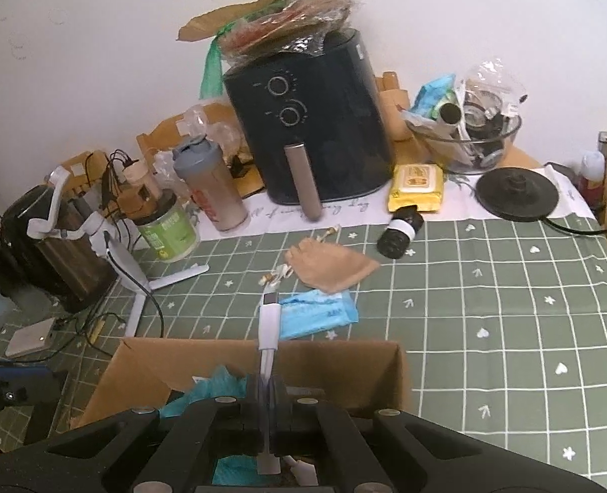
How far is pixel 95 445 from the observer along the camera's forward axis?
0.202 feet

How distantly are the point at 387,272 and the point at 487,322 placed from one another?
16.3 centimetres

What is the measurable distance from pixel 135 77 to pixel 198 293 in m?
0.811

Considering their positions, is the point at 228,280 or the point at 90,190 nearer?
the point at 228,280

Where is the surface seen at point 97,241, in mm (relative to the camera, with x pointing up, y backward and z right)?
(15, -532, -322)

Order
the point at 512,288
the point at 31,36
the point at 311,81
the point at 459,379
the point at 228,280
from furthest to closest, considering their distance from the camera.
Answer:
the point at 31,36 > the point at 228,280 > the point at 311,81 > the point at 512,288 > the point at 459,379

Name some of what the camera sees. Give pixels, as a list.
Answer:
- white strap (268,326)

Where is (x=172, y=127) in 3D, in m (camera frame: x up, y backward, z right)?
(0.378, -1.080, -0.396)

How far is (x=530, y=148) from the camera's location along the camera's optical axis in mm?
832

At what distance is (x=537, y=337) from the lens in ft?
1.224

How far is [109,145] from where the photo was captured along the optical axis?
3.987 feet

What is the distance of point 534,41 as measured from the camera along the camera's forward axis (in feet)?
2.146

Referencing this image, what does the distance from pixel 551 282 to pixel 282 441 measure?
0.476 m

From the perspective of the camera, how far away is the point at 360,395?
0.278 meters

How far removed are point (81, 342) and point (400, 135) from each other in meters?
0.794

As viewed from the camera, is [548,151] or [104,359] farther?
[548,151]

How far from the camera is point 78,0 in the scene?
841mm

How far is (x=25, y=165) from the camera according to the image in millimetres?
1382
